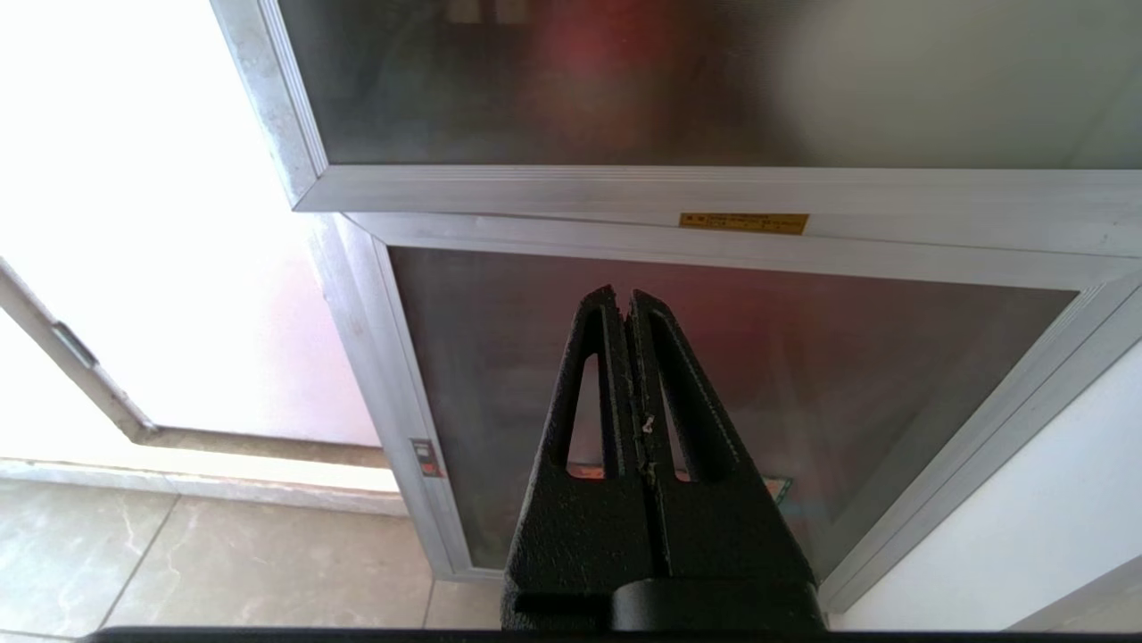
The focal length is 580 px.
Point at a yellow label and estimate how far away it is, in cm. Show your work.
Position in the image: (742, 222)
Edge pixels: (679, 222), (806, 224)
Apparent size = sqrt((806 - 679)**2 + (224 - 222)**2) = 127 px
Physical size ~ 8.7 cm
Distance = focal length * physical size / apparent size = 580 * 8.7 / 127 = 39.7 cm
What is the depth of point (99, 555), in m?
1.138
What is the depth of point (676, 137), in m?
0.371
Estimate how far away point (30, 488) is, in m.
1.230
